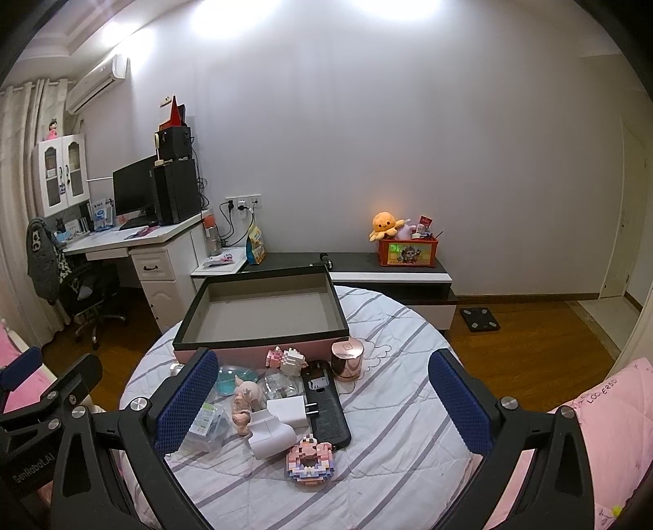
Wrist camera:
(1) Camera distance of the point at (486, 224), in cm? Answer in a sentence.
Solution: The point at (486, 224) appears at a camera distance of 139.6 cm.
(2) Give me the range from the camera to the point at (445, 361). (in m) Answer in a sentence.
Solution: The point at (445, 361) is at a depth of 0.092 m.
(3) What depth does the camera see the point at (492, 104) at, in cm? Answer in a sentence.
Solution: From the viewpoint of this photo, the point at (492, 104) is 102.9 cm away.
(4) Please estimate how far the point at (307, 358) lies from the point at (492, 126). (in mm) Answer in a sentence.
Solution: The distance separating the point at (307, 358) and the point at (492, 126) is roughly 1718 mm.
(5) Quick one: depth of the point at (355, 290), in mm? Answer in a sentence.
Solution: The range from the camera to the point at (355, 290) is 569 mm.
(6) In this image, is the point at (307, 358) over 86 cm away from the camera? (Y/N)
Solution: N.
